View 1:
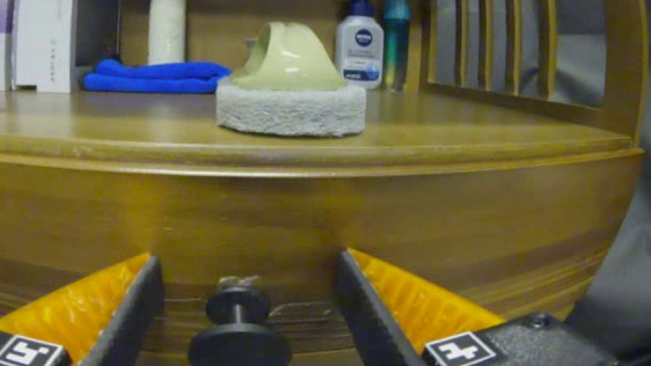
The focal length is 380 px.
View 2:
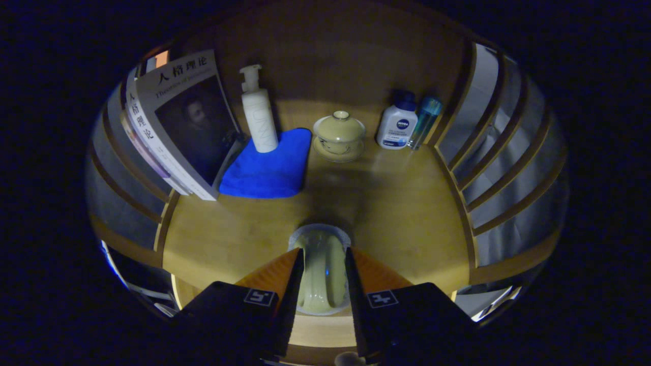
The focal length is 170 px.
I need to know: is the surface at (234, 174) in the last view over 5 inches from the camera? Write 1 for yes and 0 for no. 1
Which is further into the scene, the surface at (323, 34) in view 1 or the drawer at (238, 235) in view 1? the surface at (323, 34) in view 1
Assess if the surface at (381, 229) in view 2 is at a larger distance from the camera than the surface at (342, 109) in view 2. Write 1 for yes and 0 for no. 0
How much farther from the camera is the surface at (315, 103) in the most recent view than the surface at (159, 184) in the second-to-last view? 4.9 inches
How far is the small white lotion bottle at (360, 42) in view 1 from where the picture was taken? 17.7 inches
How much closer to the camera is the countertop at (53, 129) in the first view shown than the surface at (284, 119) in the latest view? 5.8 inches
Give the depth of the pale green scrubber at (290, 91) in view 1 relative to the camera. 6.4 inches
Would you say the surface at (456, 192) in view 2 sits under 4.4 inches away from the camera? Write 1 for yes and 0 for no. 0
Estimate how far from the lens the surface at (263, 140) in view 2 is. 10.4 inches
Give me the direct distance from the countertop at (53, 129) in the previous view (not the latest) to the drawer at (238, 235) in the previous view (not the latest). 4.0 inches
